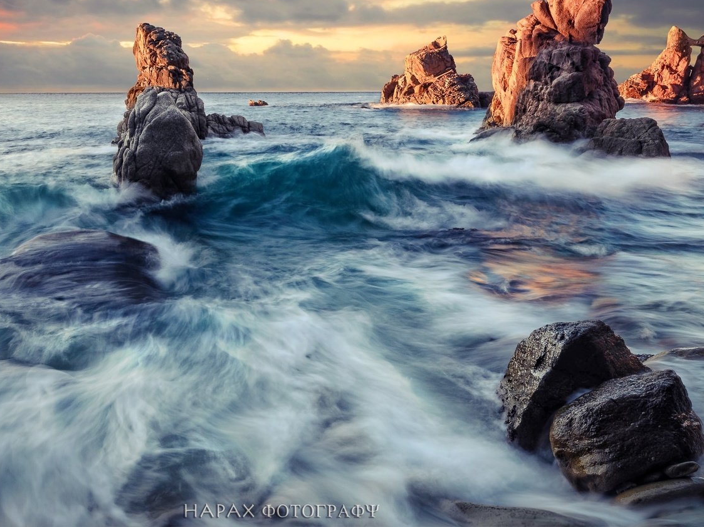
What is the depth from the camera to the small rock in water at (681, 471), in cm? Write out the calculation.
Opposite edges: (664, 473), (699, 466)
Real span across the view ≈ 21.8 cm
Apparent span = √((699 − 664)² + (473 − 466)²) = 36 px
Focal length ≈ 480 px
Distance from the camera = focal length × real span / apparent span = 480 × 21.8 / 36 = 290.7 cm
